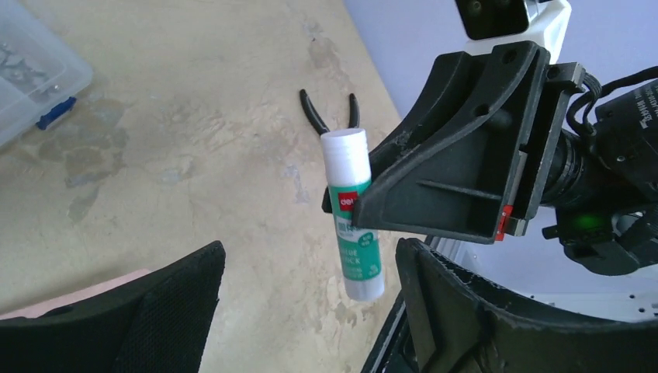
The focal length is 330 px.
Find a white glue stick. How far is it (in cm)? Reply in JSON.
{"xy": [344, 141], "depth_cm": 13.8}
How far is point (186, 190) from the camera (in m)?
0.337
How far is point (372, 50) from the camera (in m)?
0.697
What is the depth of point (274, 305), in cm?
38.6
